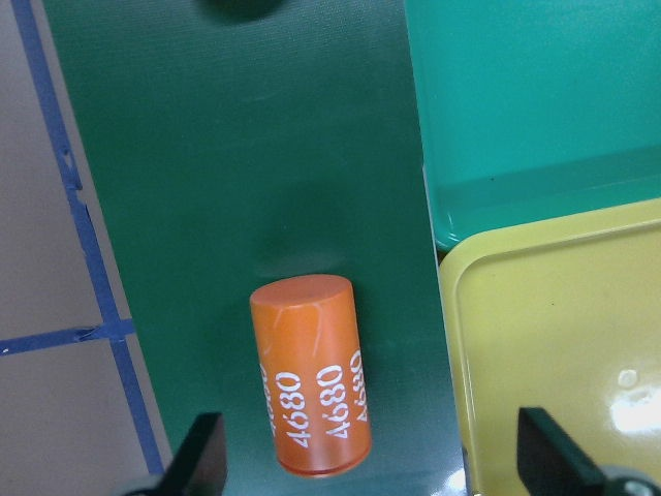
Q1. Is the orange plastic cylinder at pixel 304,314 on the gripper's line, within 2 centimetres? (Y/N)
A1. N.

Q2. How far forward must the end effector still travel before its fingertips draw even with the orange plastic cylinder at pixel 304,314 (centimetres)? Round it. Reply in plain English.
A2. The forward distance from the fingertips along the gripper's pointing direction to the orange plastic cylinder at pixel 304,314 is 3 centimetres.

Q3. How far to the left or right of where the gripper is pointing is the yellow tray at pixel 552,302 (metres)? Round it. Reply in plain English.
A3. The left/right displacement of the yellow tray at pixel 552,302 relative to the tool tip is 0.13 metres right.

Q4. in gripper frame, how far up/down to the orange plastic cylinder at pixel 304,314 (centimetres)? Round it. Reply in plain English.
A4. The TCP, moving up or down in the gripper frame to center on the orange plastic cylinder at pixel 304,314, needs to go 3 centimetres up.

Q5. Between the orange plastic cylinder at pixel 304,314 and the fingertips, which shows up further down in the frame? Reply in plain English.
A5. In the frame, the fingertips appear further down.

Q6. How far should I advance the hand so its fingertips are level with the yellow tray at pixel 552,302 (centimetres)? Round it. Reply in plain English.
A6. The axial distance from the jaws to the yellow tray at pixel 552,302 is 16 centimetres.

